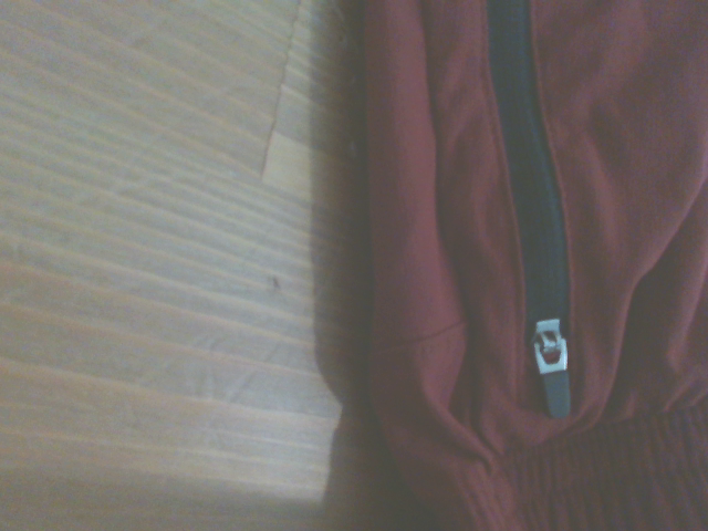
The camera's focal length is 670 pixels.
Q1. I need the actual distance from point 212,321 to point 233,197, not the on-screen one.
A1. Roughly 23 millimetres.

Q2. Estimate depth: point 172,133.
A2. Roughly 117 millimetres.

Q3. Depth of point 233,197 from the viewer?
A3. Roughly 124 millimetres.

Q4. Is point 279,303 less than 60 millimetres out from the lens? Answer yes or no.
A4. No.

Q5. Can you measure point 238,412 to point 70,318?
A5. Roughly 35 millimetres.

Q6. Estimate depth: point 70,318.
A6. Roughly 106 millimetres.

